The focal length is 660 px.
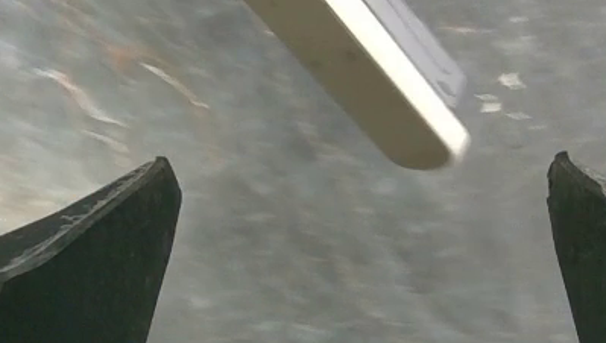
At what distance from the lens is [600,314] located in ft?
0.378

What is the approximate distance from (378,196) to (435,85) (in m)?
0.145

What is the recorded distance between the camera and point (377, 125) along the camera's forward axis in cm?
19.1

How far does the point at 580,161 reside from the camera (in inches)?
14.39

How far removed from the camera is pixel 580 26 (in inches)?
15.83

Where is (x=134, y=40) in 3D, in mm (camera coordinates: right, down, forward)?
(-80, -63, 317)

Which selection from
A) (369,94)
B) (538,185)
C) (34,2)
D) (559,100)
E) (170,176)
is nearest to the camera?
(170,176)

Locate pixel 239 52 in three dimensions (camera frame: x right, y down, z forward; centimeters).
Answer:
(-3.1, -6.0, 33.0)

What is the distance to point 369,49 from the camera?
6.73 inches

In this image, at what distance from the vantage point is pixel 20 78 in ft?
0.975

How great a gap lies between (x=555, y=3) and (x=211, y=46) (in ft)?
0.741

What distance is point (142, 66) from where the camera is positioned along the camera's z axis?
314mm

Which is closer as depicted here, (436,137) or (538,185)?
(436,137)

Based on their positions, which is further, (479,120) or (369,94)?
(479,120)

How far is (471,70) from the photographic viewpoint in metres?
0.365

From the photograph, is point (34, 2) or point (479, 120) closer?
point (34, 2)

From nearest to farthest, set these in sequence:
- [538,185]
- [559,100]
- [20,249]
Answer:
[20,249], [538,185], [559,100]

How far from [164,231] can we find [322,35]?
0.065 meters

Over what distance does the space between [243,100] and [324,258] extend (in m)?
0.085

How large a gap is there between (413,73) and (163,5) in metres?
0.187

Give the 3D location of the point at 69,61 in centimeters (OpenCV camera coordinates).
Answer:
(-10.5, -5.1, 30.5)

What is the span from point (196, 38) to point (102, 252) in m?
0.228

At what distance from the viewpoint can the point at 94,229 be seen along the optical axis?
11.0cm
